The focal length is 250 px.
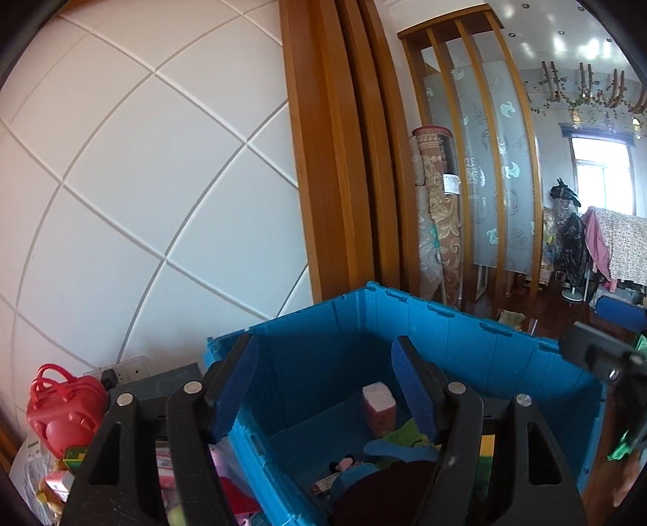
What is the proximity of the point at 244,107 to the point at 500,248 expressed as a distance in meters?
1.32

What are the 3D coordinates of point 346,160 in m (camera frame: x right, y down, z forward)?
(0.075, -0.348, 0.706)

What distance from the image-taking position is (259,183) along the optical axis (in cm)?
71.5

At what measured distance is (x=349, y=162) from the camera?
2.337 feet

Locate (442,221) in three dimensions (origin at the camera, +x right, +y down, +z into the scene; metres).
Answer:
(0.557, -0.239, 1.035)

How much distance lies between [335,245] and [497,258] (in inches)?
38.29

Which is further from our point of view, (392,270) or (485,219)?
(485,219)

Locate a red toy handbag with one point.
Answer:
(65, 405)

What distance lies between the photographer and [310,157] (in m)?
0.68

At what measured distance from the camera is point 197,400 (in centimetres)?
6.7

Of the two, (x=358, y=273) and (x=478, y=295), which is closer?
(x=358, y=273)

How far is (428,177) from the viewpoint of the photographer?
1.01 meters

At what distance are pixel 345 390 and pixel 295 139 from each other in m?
0.73

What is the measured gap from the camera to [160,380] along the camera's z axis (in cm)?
46.2

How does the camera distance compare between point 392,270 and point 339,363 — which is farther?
point 392,270

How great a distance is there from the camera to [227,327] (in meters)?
0.73

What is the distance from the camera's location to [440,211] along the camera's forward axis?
1026 millimetres

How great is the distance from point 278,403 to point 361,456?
8.80 inches
